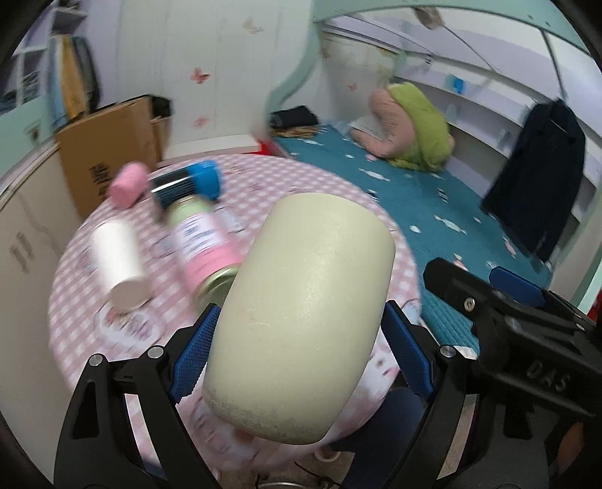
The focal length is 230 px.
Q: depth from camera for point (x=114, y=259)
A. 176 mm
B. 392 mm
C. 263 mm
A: A.
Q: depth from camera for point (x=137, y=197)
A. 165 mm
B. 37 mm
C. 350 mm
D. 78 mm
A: C.
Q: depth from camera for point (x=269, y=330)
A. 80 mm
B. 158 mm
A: A.
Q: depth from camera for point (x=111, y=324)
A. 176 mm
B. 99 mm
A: A.
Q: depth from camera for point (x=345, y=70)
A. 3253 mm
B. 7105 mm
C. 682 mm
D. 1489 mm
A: D.
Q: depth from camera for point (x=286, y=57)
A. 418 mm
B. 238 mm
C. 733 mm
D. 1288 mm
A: D.
